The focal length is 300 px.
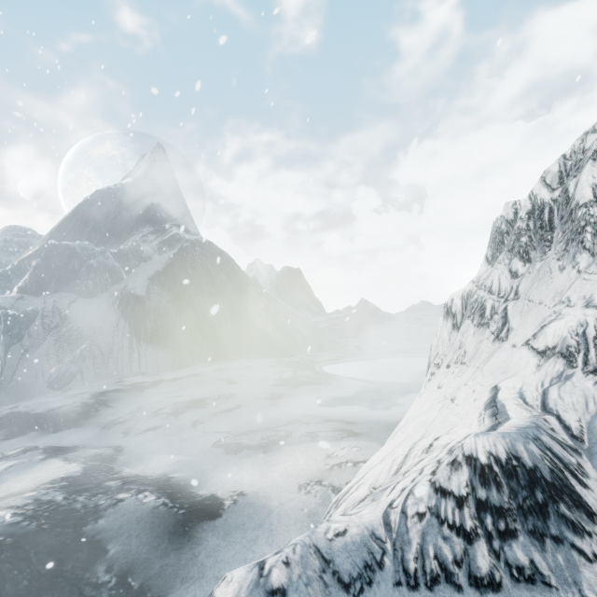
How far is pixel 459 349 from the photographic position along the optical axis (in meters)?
3.33

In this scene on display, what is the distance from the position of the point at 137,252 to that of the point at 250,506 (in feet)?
90.6

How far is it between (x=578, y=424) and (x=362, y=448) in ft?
11.0

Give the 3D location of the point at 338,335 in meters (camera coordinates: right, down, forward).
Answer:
(4.03, 3.75, 30.36)

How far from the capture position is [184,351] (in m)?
18.4

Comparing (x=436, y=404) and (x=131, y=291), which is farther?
(x=131, y=291)

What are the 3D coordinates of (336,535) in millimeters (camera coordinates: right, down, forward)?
(192, 1205, 1516)

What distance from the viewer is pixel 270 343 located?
20.9m

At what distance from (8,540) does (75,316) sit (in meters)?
19.1

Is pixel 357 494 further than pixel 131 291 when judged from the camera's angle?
No

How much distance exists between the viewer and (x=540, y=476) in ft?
4.92

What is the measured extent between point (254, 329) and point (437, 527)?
20.5 meters

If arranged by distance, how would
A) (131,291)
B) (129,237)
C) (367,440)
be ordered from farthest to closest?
(129,237), (131,291), (367,440)

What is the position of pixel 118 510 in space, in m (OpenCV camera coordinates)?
(-1.97, 2.32, 3.26)

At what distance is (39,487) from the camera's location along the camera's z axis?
12.5 ft

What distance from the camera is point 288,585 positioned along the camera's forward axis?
1309mm

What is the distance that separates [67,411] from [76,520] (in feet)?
24.7

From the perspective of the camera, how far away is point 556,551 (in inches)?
52.3

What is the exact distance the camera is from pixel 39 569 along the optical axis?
2486 mm

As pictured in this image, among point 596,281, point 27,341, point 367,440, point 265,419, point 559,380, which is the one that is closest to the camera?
point 559,380

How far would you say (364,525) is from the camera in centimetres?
157

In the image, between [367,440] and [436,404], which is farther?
[367,440]

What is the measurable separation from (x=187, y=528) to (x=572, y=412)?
3.51m
